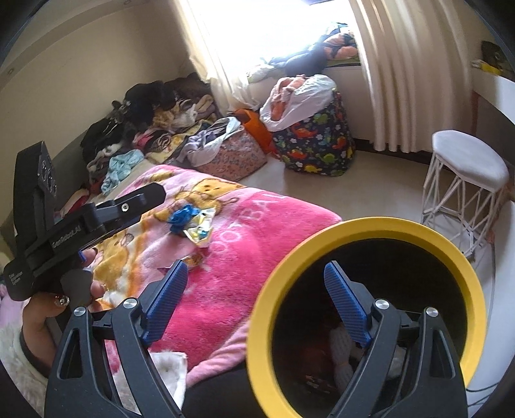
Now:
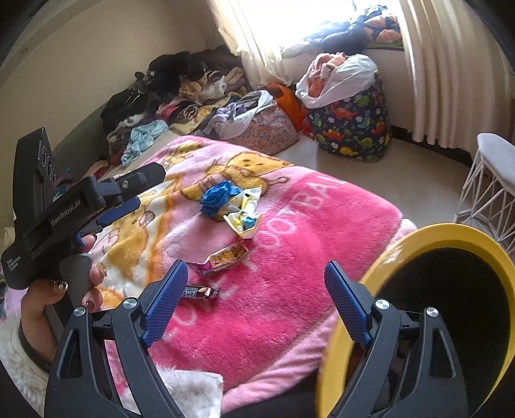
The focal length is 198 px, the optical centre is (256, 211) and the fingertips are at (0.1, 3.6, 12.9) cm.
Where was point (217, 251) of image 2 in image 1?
[181, 259]
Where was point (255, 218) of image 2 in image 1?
[208, 231]
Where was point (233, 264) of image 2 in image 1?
[194, 267]
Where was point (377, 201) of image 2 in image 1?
[312, 209]
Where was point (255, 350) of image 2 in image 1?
[209, 331]
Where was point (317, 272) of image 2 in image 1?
[255, 268]
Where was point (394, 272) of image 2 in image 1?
[308, 262]
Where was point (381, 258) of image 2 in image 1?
[294, 249]
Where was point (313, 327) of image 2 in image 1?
[253, 311]
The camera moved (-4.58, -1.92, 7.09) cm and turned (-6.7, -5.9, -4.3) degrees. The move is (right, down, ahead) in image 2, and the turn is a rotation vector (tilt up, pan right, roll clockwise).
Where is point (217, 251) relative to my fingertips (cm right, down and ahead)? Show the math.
In image 1: (181, 259)
Lens distortion: too large to triangulate
Depth by eye: about 25.5 cm
Right of the camera: about -5.1 cm
Down from the camera: about 5.4 cm
Offset = (right, down, depth) - fingertips = (-5.1, 5.4, 25.5) - (0.1, 3.6, 12.9) = (-5.2, 1.8, 12.6) cm
Between the fingers? no
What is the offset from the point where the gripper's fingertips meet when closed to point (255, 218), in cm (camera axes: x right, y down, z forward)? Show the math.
In image 1: (208, 231)
Lens distortion: too large to triangulate
Depth by eye: about 25.4 cm
Right of the camera = (x - centre x) * depth / focal length = (255 - 256) * 25.4 / 198 = -0.1 cm
Down from the camera = (y - centre y) * depth / focal length = (218 - 211) * 25.4 / 198 = 0.9 cm
Offset = (right, down, depth) - fingertips = (-0.1, 0.9, 25.4) - (0.1, 3.6, 12.9) = (-0.2, -2.7, 12.5) cm
Between the fingers? no
